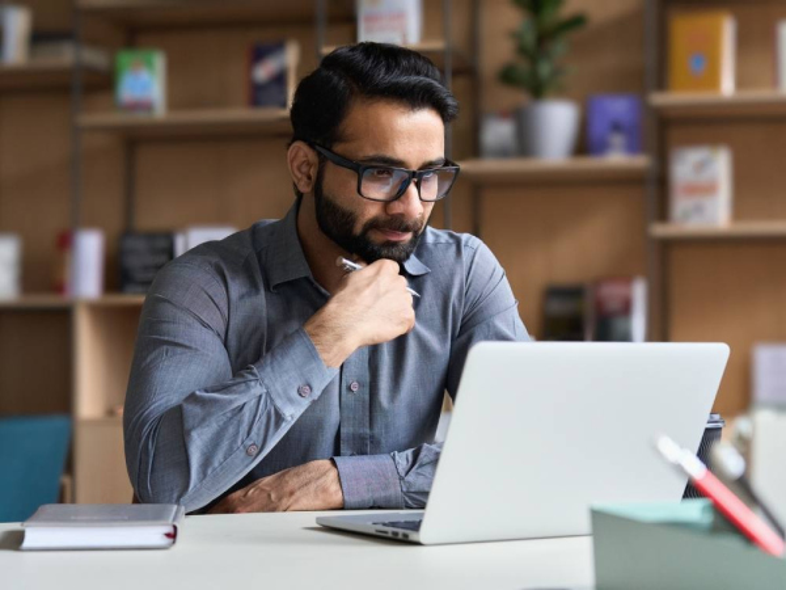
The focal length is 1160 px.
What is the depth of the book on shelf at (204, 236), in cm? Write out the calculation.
Endpoints: (174, 252), (236, 228)
Real size ≈ 20.2 cm
Apparent size = √((236 − 174)² + (252 − 228)²) = 66 px
Depth = focal length × real size / apparent size = 1160 × 20.2 / 66 = 355.0 cm
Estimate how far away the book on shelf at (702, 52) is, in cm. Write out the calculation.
Endpoints: (702, 10), (702, 91)
Real size ≈ 23.2 cm
Apparent size = 91 − 10 = 81 px
Depth = focal length × real size / apparent size = 1160 × 23.2 / 81 = 332.2 cm
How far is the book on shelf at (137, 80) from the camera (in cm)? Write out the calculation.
Endpoints: (140, 47), (140, 110)
Real size ≈ 19.2 cm
Apparent size = 110 − 47 = 63 px
Depth = focal length × real size / apparent size = 1160 × 19.2 / 63 = 353.5 cm
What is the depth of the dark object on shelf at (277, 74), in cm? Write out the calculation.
Endpoints: (275, 41), (275, 108)
Real size ≈ 20.1 cm
Apparent size = 108 − 41 = 67 px
Depth = focal length × real size / apparent size = 1160 × 20.1 / 67 = 348.0 cm
